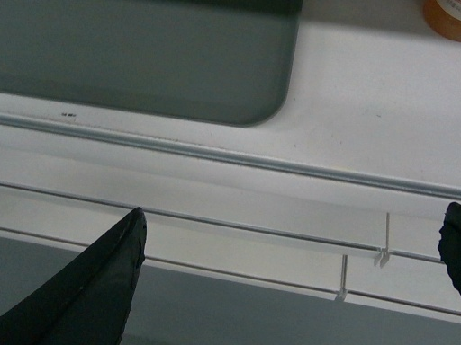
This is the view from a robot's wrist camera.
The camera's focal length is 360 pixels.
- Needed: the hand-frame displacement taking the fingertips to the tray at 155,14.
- Seen from the gripper's frame, the fingertips reach the tray at 155,14 by moving 101 mm left, 5 mm up and 243 mm forward.
